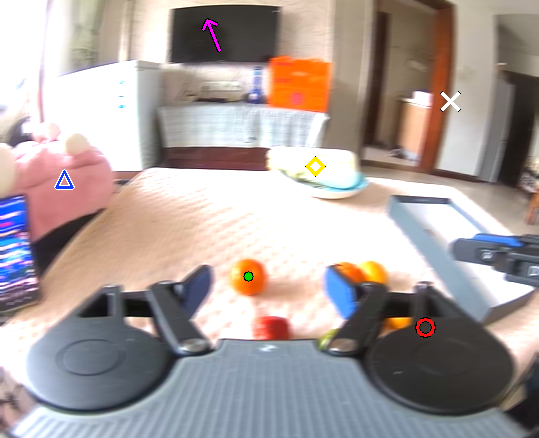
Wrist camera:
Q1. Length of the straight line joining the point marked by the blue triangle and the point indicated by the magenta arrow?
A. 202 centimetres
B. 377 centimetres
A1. A

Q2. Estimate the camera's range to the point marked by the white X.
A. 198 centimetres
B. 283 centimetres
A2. A

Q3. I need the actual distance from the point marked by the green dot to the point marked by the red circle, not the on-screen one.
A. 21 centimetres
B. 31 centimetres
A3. A

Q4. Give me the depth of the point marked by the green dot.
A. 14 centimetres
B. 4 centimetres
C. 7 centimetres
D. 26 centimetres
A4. D

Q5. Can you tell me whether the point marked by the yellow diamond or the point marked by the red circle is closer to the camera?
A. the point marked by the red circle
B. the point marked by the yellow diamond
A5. A

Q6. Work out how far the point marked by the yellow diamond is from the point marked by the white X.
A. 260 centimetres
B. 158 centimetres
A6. A

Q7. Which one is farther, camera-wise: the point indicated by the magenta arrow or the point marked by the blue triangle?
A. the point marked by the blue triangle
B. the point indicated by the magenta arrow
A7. B

